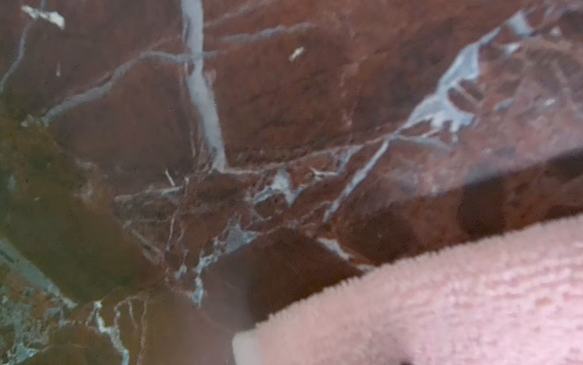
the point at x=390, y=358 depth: 10cm.
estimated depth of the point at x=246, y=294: 11cm.
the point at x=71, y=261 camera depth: 11cm.
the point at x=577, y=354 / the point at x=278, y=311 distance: 7cm.
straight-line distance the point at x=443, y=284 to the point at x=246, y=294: 5cm.
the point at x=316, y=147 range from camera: 9cm.
